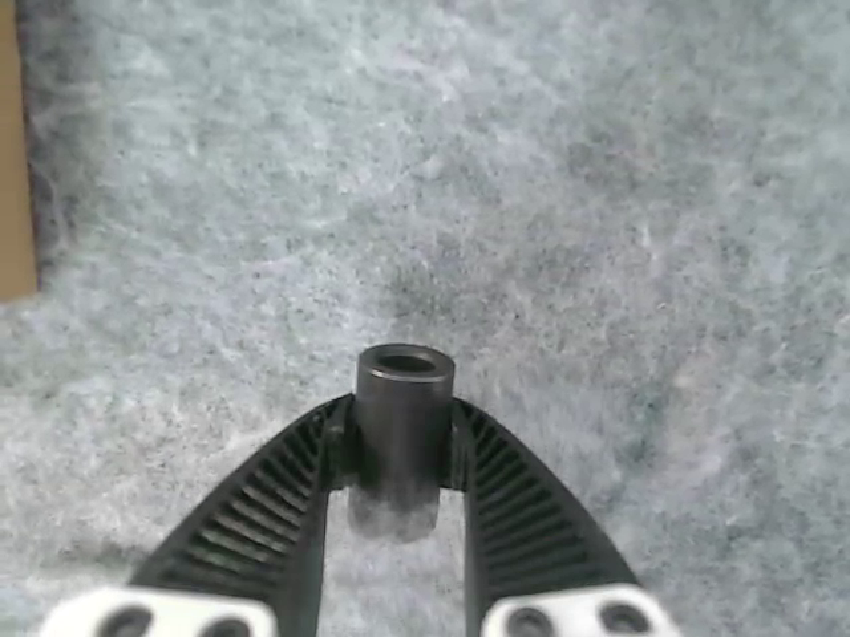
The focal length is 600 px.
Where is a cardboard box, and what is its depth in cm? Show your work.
Pixel: (19, 282)
Endpoints: (18, 57), (18, 296)
Size in pixels = 296 - 57 = 239 px
Real size ≈ 5.2 cm
Depth = focal length · real size / size in pixels = 600 · 5.2 / 239 = 13.1 cm
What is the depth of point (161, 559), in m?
0.082
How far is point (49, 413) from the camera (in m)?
0.149
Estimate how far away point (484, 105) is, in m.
0.128
